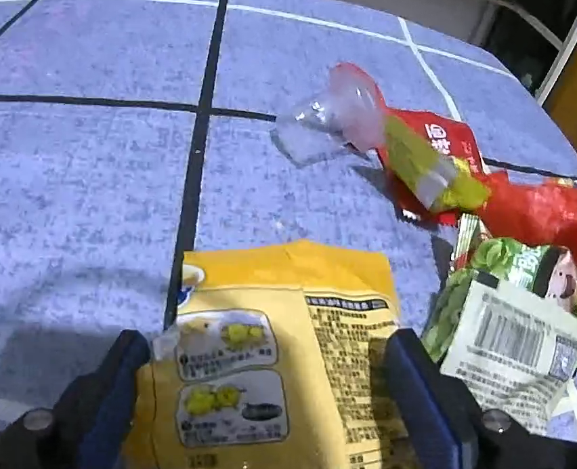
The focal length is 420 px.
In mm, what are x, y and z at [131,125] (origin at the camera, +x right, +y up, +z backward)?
(-73, 51, -181)

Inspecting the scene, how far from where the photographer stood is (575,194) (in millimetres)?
160

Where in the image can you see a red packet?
(441, 148)

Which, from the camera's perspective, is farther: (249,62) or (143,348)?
(249,62)

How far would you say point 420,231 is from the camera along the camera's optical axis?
0.18m

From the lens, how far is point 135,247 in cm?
14.1

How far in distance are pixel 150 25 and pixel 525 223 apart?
259 mm

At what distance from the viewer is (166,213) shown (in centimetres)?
15.4

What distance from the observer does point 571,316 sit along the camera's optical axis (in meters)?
0.13

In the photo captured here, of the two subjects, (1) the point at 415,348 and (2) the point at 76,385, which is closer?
(2) the point at 76,385

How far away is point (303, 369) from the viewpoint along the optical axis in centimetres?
9.7

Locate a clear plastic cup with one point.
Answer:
(332, 114)

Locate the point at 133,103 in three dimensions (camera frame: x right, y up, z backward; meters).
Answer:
(-0.078, 0.066, -0.192)

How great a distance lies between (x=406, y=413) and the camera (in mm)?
90

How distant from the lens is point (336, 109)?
19.4cm

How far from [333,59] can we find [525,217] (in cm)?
17.1

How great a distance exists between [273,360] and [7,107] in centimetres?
18.3

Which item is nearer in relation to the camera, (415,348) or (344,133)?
(415,348)

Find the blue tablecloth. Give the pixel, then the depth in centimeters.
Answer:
(14, 195), 14.0 centimeters

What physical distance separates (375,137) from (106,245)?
131 millimetres

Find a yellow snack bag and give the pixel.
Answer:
(271, 412)
